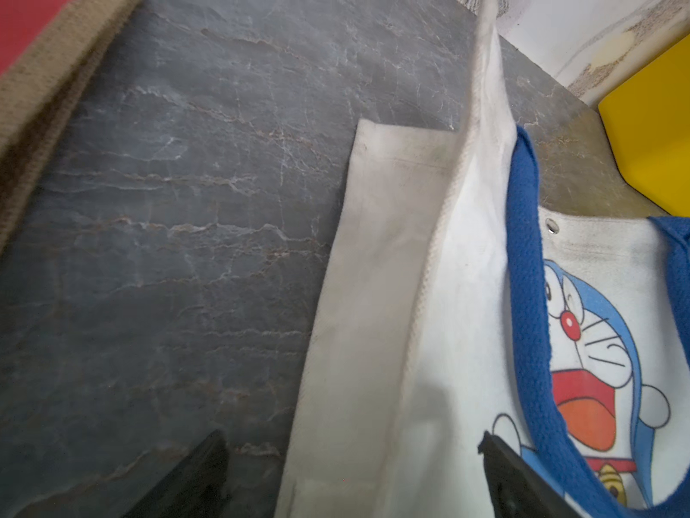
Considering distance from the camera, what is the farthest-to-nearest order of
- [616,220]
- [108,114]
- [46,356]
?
[616,220] → [108,114] → [46,356]

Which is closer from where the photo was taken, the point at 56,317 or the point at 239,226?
the point at 56,317

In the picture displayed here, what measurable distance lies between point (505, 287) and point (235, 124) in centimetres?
14.6

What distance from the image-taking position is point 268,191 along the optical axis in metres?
0.128

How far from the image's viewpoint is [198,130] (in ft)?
0.401

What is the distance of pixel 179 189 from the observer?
4.45 inches

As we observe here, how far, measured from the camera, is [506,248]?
0.146 metres

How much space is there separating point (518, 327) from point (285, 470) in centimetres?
11.4

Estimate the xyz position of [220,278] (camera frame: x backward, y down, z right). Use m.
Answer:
(-0.111, 0.007, -0.047)

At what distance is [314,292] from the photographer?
0.409ft

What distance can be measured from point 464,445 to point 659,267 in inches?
7.51

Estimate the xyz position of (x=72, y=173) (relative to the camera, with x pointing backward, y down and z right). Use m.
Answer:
(-0.099, -0.027, -0.091)

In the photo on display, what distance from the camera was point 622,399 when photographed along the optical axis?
0.155 meters

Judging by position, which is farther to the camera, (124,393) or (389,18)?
(389,18)

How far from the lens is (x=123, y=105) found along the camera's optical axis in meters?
0.112

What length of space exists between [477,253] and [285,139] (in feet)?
0.337

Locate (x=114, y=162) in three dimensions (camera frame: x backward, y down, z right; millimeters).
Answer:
(-106, -33, -83)

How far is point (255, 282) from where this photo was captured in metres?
0.116

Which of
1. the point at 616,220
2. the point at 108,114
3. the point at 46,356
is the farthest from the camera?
the point at 616,220

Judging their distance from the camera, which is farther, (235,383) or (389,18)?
(389,18)

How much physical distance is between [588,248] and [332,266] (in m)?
0.176

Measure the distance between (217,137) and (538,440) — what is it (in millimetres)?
187

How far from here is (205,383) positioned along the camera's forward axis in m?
0.099
